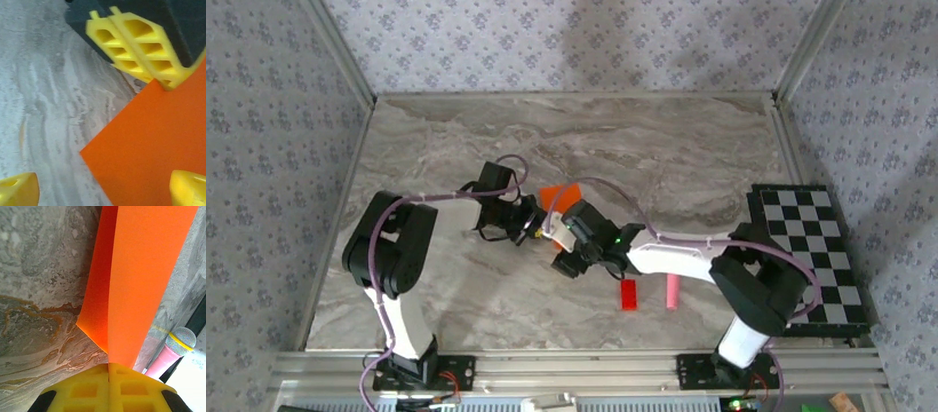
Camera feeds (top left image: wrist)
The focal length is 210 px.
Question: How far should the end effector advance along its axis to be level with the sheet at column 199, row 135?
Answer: 40 mm from the fingertips.

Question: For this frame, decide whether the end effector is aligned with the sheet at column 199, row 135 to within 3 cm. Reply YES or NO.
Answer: NO

